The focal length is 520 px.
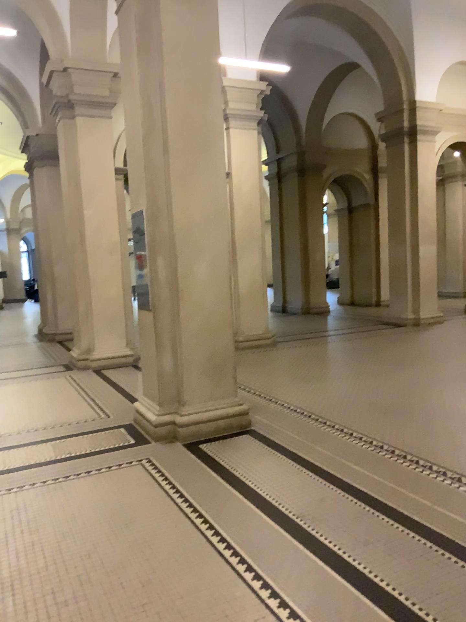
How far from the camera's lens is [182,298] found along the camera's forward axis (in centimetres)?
466

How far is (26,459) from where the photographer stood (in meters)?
4.15

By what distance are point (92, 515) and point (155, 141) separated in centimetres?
301

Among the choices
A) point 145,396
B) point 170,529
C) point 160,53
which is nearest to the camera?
point 170,529

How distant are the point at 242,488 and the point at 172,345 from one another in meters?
1.64

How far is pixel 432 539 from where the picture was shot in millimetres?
2740

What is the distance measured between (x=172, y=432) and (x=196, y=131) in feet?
8.75

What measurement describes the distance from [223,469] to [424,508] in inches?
56.1

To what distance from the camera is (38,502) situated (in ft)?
11.2

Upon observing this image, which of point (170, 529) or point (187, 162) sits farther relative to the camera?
point (187, 162)

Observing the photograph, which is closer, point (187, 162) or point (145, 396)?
point (187, 162)

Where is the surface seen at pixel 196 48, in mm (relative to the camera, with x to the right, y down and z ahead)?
(-309, -2228, 4500)

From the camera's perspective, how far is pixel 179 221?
15.0ft

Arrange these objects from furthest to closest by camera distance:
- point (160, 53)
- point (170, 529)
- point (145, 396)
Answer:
point (145, 396) > point (160, 53) > point (170, 529)

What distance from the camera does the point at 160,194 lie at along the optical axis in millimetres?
4523

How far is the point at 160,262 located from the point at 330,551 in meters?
2.83

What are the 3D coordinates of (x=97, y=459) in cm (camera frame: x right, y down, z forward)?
(-107, 123, 411)

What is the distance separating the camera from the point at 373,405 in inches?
195

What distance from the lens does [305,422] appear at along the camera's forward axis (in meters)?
4.70

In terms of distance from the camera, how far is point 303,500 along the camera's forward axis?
3.26 meters

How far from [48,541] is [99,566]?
0.44 metres

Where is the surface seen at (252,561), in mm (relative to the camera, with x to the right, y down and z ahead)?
(104, 1305, 2621)
